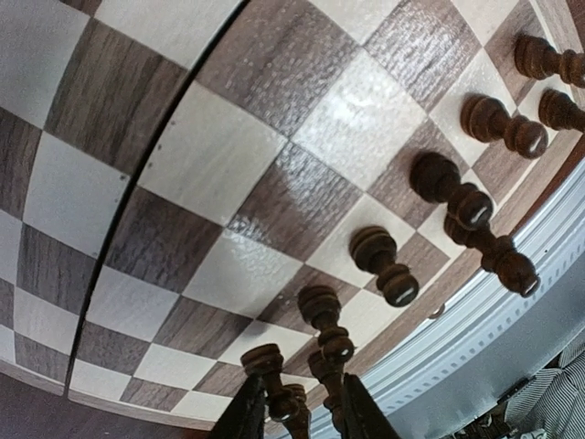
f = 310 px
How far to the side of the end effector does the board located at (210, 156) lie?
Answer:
24 millimeters left to line up with the board located at (210, 156).
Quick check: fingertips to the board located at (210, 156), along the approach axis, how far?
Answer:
Something like 11 millimeters.
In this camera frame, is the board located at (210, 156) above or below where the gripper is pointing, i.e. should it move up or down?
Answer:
Up, in the image.
